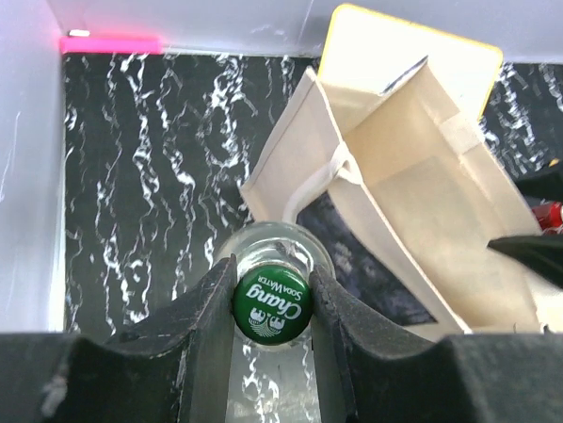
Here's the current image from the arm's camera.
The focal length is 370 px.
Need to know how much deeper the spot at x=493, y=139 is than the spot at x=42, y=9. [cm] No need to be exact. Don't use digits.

Twenty-two centimetres

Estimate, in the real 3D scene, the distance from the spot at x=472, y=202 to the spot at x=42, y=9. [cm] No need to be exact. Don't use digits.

Sixty-four centimetres

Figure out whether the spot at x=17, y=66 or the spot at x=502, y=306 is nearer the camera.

The spot at x=502, y=306

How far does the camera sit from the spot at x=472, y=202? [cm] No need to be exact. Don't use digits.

Forty centimetres

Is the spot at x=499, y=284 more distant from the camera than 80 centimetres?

No

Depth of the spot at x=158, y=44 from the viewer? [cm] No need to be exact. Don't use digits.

Sixty-four centimetres

